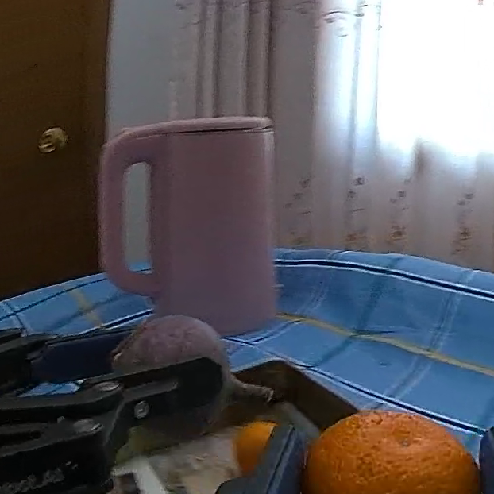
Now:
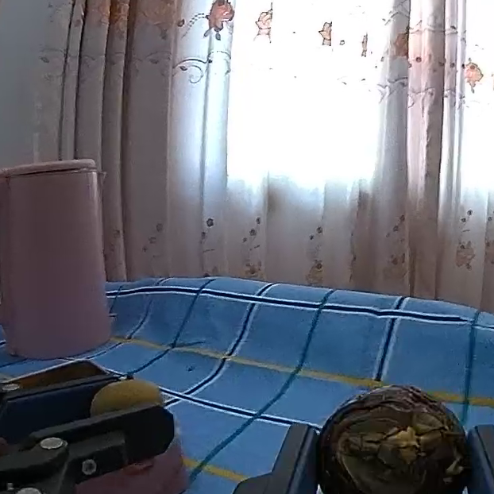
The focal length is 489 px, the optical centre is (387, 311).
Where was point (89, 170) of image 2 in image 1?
[262, 129]
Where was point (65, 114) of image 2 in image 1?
[204, 63]
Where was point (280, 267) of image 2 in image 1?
[426, 230]
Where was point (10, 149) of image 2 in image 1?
[143, 99]
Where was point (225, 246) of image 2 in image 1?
[373, 206]
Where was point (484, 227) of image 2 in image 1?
out of view
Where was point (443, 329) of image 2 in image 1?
out of view
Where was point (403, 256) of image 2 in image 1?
out of view
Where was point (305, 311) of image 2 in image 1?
out of view
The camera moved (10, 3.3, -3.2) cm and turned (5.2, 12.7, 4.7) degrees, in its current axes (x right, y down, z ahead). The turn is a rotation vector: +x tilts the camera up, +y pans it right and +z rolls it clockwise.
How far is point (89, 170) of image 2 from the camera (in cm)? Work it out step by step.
Same point in image 1: (262, 129)
Lens distortion: too large to triangulate
Depth: about 45.2 cm
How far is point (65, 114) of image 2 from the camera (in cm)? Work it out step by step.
Same point in image 1: (204, 63)
Lens distortion: too large to triangulate
Depth: about 83.4 cm
